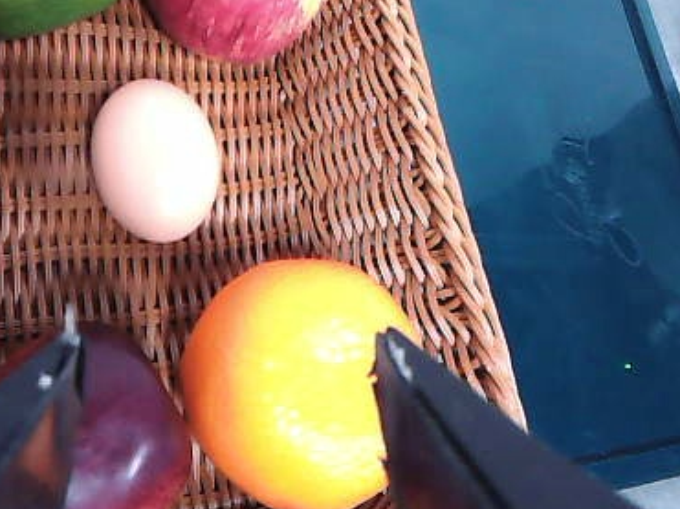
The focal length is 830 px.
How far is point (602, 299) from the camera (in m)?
0.374
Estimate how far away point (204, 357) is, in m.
0.253
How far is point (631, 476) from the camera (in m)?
0.343
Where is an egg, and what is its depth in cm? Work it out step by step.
Location: (154, 149)
Edges: (135, 81), (175, 241)
Size in pixels = sqrt((175 - 135)^2 + (241 - 81)^2) = 165 px
True size ≈ 5.9 cm
Depth = focal length * true size / size in pixels = 830 * 5.9 / 165 = 29.7 cm
